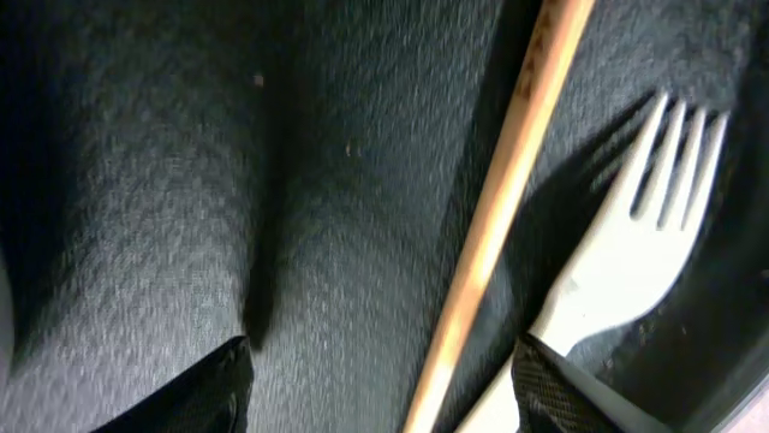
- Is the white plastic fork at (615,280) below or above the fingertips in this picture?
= above
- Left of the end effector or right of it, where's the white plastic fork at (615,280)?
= right
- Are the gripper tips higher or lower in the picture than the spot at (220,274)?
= lower
